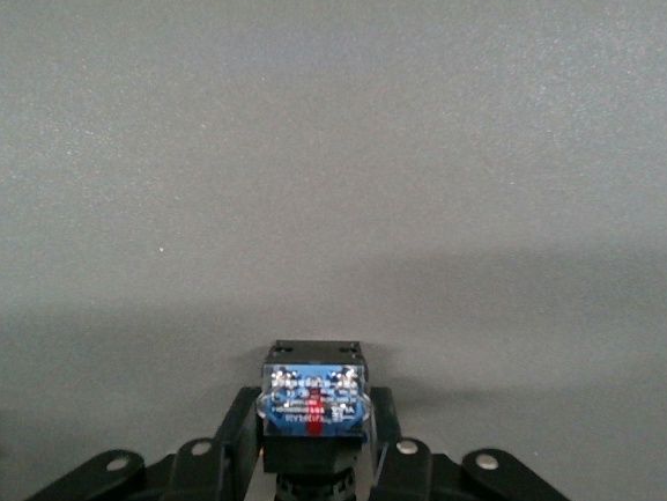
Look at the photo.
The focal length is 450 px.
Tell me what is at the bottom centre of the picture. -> It is a small black block-shaped item with a clear-covered blue face and a red stripe.
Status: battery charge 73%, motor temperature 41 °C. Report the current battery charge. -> The battery charge is 73%.
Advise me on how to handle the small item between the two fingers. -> Hold it gently by its sides and avoid squeezing or scratching its front face.
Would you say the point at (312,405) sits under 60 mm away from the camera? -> Nope
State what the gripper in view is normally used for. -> Grasping and holding objects
